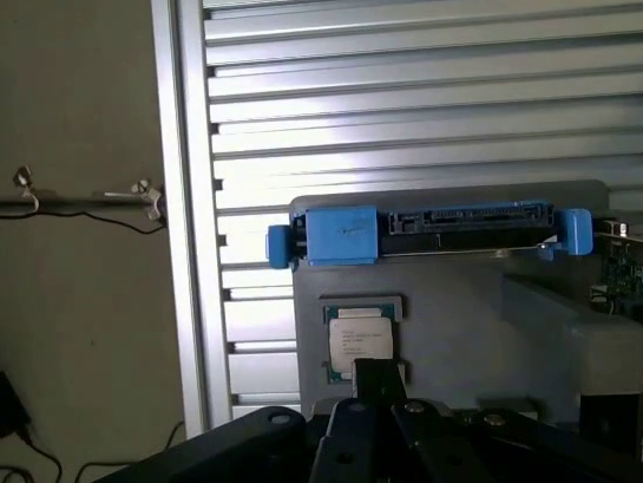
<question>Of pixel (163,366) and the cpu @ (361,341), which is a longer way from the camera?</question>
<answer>Looks like pixel (163,366).</answer>
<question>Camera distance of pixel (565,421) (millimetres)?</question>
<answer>About 312 mm from the camera.</answer>
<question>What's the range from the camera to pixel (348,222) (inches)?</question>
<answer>Close to 6.6 in.</answer>
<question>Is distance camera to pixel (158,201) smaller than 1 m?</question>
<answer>yep</answer>
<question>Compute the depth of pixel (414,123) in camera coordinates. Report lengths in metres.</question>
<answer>Looks like 0.319 m.</answer>
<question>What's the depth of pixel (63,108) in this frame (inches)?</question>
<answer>Maybe 47.0 in.</answer>
